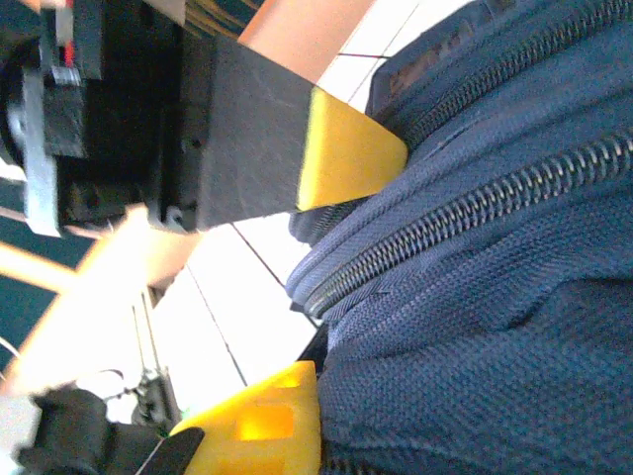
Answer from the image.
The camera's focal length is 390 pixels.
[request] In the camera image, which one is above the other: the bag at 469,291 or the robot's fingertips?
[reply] In the camera image, the bag at 469,291 is above the robot's fingertips.
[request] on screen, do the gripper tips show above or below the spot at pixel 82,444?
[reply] The gripper tips appear above the spot at pixel 82,444 in the picture.
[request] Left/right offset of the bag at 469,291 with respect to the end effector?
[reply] Approximately 28 mm right.
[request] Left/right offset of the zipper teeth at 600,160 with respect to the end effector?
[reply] Approximately 52 mm right.
